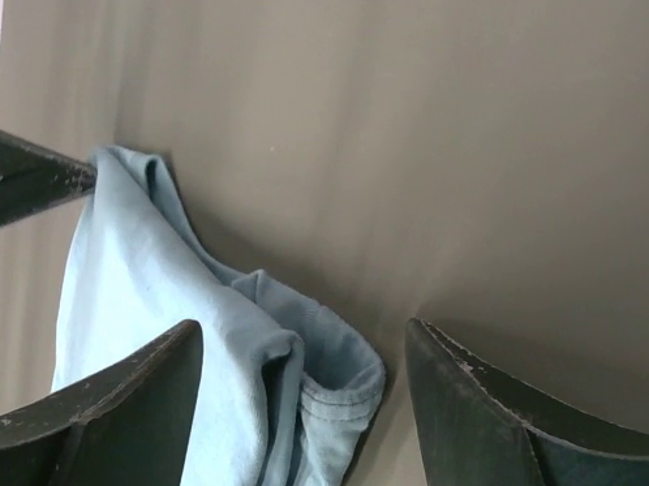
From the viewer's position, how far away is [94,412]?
0.259ft

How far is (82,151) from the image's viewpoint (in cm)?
37.8

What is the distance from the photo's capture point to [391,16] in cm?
16.2

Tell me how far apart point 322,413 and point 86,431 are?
9.6cm

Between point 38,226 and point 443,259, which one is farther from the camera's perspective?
point 38,226

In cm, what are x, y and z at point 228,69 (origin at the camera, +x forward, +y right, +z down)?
(23.1, -4.3, -7.8)

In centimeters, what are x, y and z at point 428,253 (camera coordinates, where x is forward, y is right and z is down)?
(14.9, 3.0, 0.3)

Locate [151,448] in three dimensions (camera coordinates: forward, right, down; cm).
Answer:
(9.9, -3.4, 4.1)

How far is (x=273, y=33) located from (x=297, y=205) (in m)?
0.07

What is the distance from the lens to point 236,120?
22.6 centimetres

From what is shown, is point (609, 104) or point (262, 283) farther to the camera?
point (262, 283)

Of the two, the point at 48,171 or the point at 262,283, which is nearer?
the point at 262,283

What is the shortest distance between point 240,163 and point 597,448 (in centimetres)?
18.4

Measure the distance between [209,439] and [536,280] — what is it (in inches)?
4.69

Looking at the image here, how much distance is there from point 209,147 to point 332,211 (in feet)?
0.30

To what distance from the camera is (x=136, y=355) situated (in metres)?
0.11

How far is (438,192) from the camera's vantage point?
0.15 m

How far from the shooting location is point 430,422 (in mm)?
121

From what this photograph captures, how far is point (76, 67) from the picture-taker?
0.39 metres

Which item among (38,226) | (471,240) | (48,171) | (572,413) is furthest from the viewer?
(38,226)

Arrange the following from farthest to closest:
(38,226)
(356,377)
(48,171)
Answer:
1. (38,226)
2. (48,171)
3. (356,377)

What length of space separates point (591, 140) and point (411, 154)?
51 mm

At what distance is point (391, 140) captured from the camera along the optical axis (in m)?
0.16
